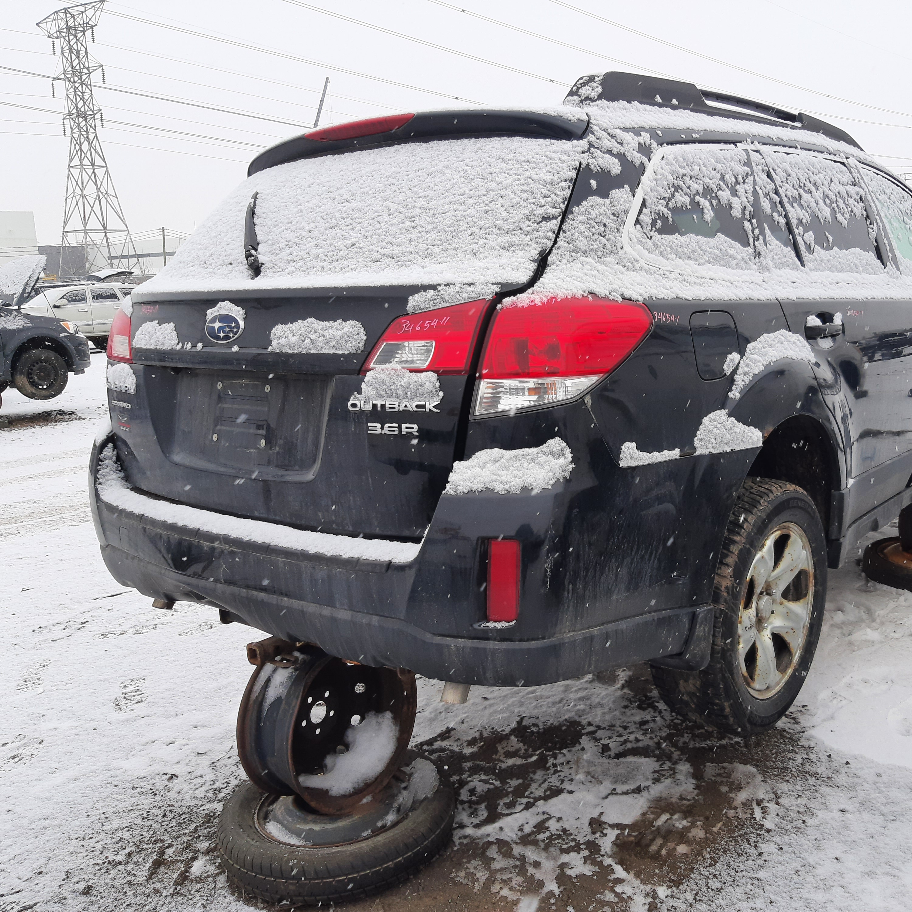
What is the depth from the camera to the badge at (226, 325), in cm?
198.9
